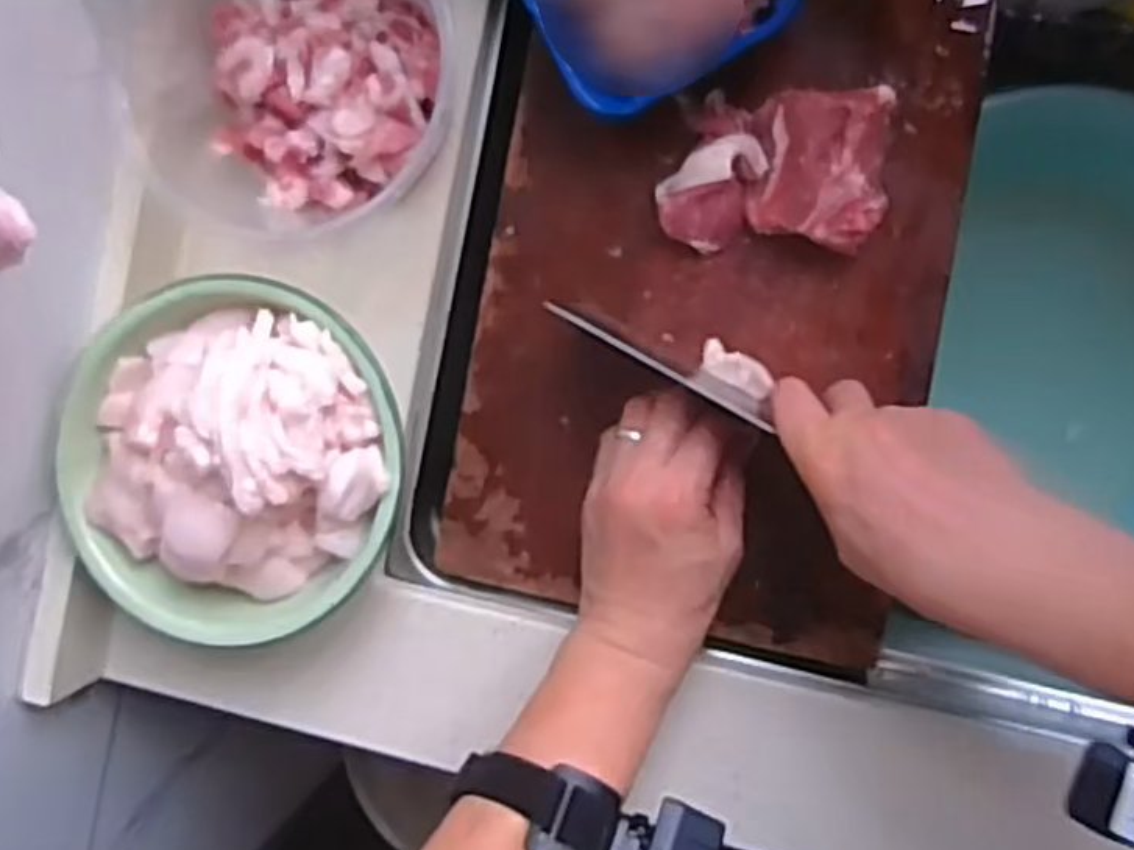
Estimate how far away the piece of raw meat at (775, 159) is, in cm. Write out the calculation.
Edges: (655, 193), (886, 193)
Real size ≈ 11.8 cm
Size in the image = 886 − 655 = 231 px
Focal length ≈ 1020 px
Depth = focal length × real size / size in the image = 1020 × 11.8 / 231 = 52.1 cm
